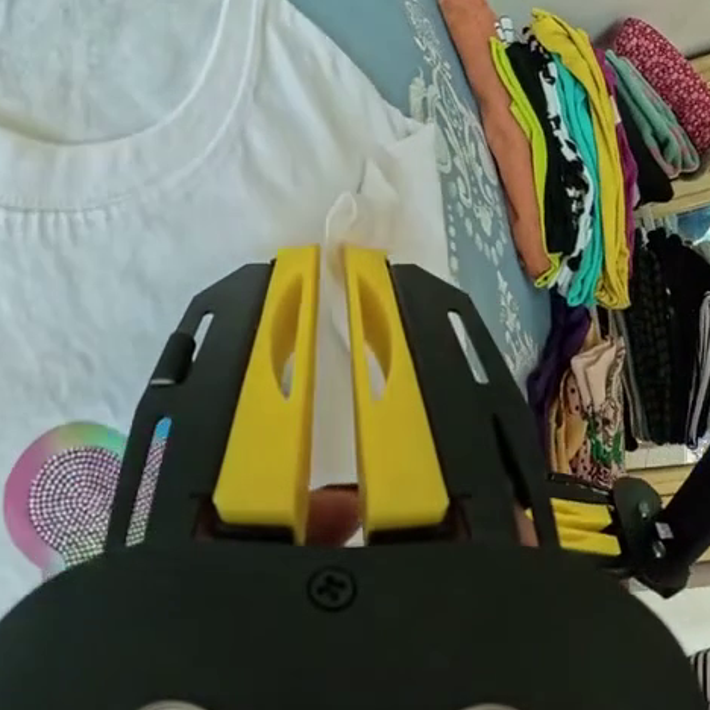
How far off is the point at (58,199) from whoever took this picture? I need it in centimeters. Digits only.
12.0

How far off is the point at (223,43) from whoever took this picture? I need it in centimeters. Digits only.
17.9

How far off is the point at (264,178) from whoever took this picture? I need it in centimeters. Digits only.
20.4

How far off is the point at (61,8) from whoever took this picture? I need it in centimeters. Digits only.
10.7

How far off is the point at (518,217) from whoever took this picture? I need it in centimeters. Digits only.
58.1

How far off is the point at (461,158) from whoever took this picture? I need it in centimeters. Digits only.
47.2

